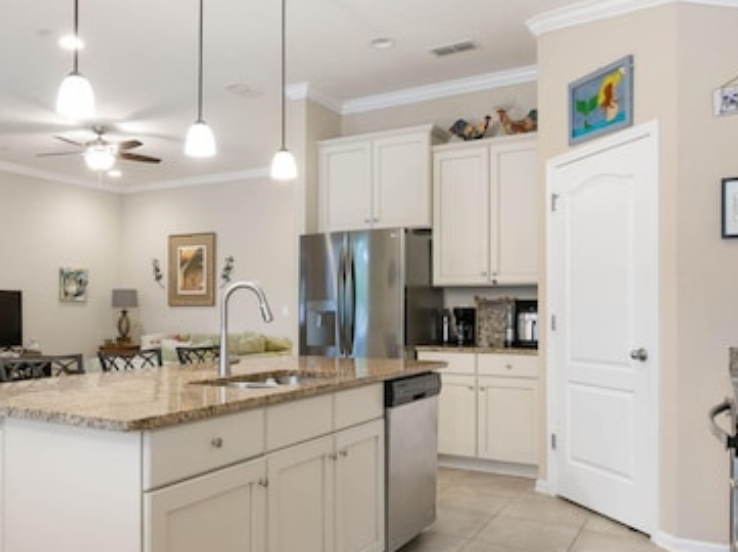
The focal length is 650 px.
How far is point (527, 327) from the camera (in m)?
4.715
